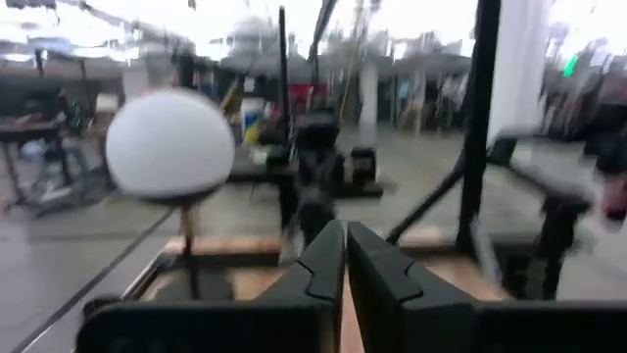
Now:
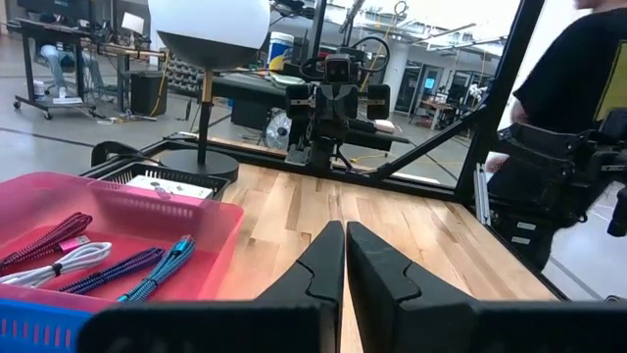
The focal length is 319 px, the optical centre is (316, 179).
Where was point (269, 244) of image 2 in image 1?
out of view
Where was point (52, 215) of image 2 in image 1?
out of view
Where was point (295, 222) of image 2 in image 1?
hidden
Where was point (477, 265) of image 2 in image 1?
out of view
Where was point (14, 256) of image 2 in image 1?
out of view
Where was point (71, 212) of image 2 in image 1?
out of view
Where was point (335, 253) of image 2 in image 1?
on the gripper
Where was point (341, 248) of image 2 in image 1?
on the gripper
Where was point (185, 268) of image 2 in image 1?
out of view
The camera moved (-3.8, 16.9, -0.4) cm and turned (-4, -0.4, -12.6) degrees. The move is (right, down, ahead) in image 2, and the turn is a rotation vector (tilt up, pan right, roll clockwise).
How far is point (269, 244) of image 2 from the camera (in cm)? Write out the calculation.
Match in image 1: out of view, so can't triangulate
Estimated depth ≈ 51.9 cm
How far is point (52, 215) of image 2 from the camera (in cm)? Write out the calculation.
Match in image 1: out of view, so can't triangulate
Estimated depth ≈ 45.3 cm
